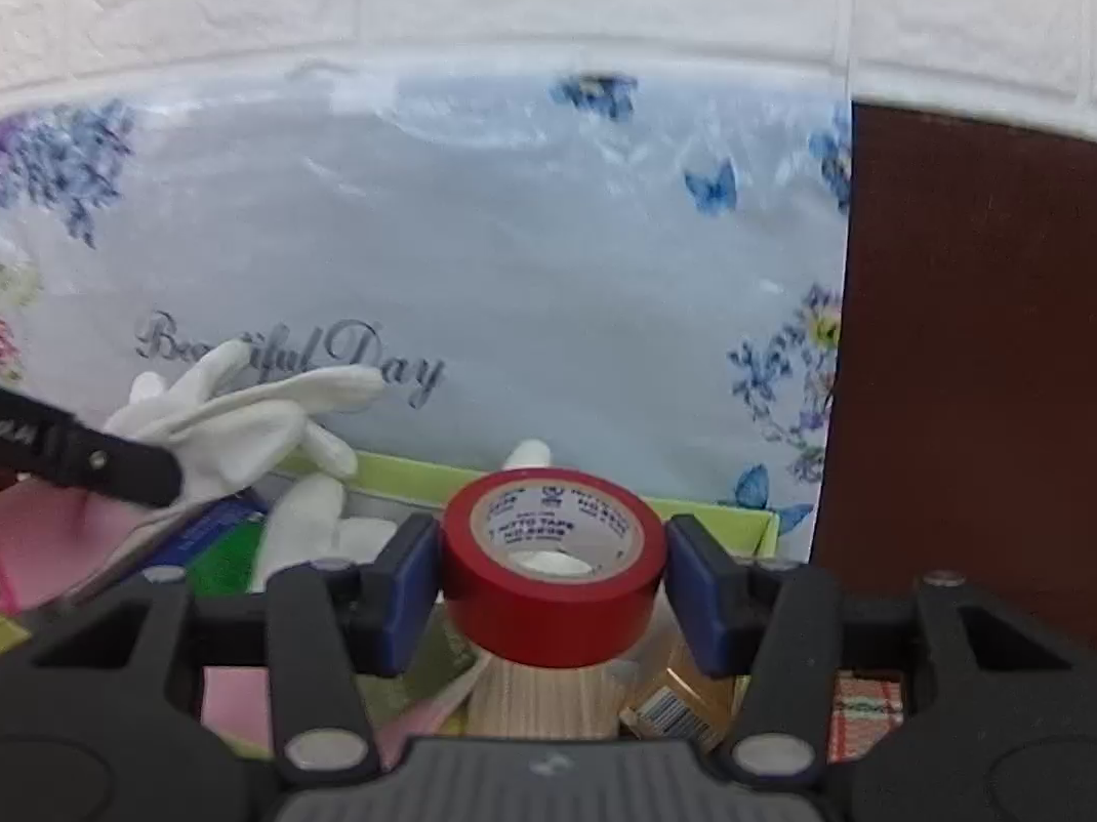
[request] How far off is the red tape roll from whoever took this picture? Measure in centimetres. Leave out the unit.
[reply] 11.2
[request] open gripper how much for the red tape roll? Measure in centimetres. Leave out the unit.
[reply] 3.5
